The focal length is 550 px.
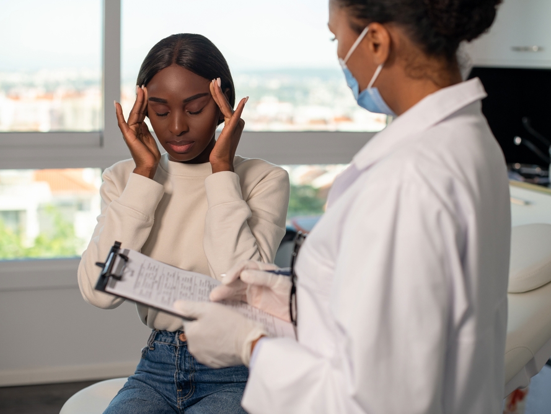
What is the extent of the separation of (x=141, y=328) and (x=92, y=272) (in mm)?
1367

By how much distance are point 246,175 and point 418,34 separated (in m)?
0.78

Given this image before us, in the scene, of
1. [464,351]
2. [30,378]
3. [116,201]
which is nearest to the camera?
[464,351]

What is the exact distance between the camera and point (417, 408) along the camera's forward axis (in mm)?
751

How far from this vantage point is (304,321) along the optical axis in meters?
0.90

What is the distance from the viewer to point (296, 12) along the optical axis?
110 inches

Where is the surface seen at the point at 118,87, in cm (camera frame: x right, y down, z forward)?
(-72, -55, 256)

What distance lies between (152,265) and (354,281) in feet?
1.72

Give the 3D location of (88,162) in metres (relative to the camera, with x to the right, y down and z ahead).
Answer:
(-0.87, -0.20, 2.58)

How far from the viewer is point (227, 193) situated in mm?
1347

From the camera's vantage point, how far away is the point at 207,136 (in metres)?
1.41

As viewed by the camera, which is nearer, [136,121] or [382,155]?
[382,155]

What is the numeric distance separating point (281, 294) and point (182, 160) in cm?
52

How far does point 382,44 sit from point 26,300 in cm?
222

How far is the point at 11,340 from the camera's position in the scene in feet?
8.29

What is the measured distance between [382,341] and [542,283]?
952 millimetres

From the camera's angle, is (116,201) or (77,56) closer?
(116,201)

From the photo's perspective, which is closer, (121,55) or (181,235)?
(181,235)

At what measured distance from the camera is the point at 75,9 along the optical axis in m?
2.54

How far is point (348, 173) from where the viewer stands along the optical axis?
3.07ft

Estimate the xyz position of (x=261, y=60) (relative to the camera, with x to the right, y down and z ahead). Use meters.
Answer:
(-0.07, -0.73, 2.79)

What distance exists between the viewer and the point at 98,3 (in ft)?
8.41

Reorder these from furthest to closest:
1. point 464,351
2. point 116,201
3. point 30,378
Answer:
point 30,378 > point 116,201 > point 464,351
